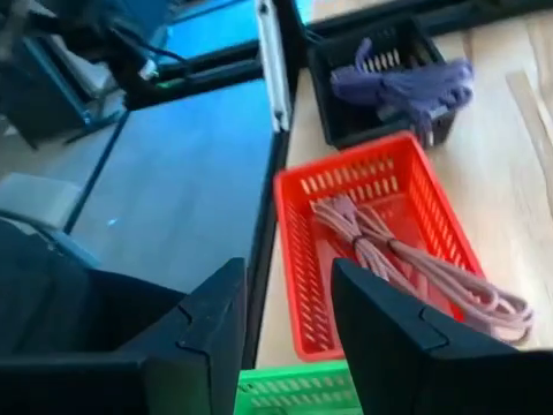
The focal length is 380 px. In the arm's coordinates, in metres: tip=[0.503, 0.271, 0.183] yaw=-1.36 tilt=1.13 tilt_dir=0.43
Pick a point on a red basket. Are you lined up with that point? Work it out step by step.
Red basket: at (380, 172)
Going straight down, the gripper lands at: (394, 413)
Offset right in the image ≈ 0.034 m (as if seen from straight overhead; perspective puts the point's pixel left of the landing spot)
Offset up in the image ≈ 0.168 m
Image right, in the arm's axes = (cos(yaw), sin(yaw)) = (cos(-1.36), sin(-1.36)) = (0.209, -0.978)
Image up, in the arm's axes = (-sin(yaw), cos(yaw)) = (0.978, 0.209)
Move = offset right × image right + offset up × image up = 0.034 × (0.209, -0.978) + 0.168 × (0.978, 0.209) = (0.171, 0.002) m
New position = tip + move = (0.503, 0.271) + (0.171, 0.002) = (0.674, 0.273) m
Length of the move = √(0.171² + 0.002²) = 0.171 m
Lined up (within 0.02 m)? 0.171 ≥ 0.02, so no
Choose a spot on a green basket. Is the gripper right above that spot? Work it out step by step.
Green basket: at (305, 390)
Going straight down, the gripper lands at: (394, 413)
Offset right in the image ≈ -0.046 m
Offset up in the image ≈ 0.010 m
Image right, in the arm's axes = (cos(yaw), sin(yaw)) = (cos(-1.36), sin(-1.36)) = (0.209, -0.978)
Image up, in the arm's axes = (-sin(yaw), cos(yaw)) = (0.978, 0.209)
Move = offset right × image right + offset up × image up = -0.046 × (0.209, -0.978) + 0.010 × (0.978, 0.209) = (0.000, 0.047) m
New position = tip + move = (0.503, 0.271) + (0.000, 0.047) = (0.503, 0.318) m
Length of the move = √(0.000² + 0.047²) = 0.047 m
Lined up (within 0.02 m)? 0.047 ≥ 0.02, so no
